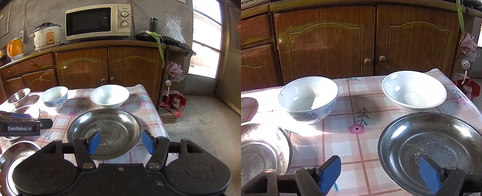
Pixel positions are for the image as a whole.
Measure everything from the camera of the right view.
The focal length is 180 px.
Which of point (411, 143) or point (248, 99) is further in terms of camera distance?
point (248, 99)

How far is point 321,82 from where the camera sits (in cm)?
41.8

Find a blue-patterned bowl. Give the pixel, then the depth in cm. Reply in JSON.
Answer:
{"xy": [308, 99], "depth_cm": 41.9}

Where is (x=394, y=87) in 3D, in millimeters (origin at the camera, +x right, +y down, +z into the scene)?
(82, -26, 447)

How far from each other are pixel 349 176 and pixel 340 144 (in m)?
0.074

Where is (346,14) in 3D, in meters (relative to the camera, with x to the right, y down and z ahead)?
(-0.060, -0.300, 0.609)

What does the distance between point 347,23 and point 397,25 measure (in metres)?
0.189

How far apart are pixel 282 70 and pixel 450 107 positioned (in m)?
0.614

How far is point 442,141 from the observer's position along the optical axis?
1.092 ft

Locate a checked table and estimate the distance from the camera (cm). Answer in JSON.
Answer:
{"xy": [357, 146], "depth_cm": 33.2}

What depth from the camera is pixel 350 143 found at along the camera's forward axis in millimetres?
339

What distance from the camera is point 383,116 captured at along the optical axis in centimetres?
40.5

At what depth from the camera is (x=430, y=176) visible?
0.108 m

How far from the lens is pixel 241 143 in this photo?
12.54 inches

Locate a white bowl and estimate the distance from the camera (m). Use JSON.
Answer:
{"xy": [413, 92], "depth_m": 0.462}

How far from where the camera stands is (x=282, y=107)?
325 mm

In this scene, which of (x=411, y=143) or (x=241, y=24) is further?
(x=241, y=24)

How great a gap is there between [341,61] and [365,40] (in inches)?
4.78

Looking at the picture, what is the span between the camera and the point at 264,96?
0.472 meters

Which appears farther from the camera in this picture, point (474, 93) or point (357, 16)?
point (474, 93)
